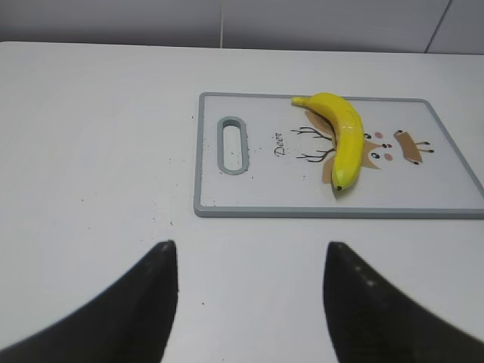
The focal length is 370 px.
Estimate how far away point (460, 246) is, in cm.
41.8
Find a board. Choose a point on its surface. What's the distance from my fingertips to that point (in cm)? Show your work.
Where the fingertips would meet: at (250, 271), depth ~ 12.0 cm
Board: at (258, 188), depth ~ 44.5 cm
Ahead = object depth - fingertip depth = 44.5 - 12.0 = 32.5 cm
Right of the fingertips ~ 1.5 cm
Down from the fingertips ~ -1.1 cm
Distance = sqrt(ahead**2 + right**2 + down**2) = sqrt(32.5**2 + 1.5**2 + (-1.1)**2) = 32.6 cm
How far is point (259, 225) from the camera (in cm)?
41.5
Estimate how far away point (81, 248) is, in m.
0.38
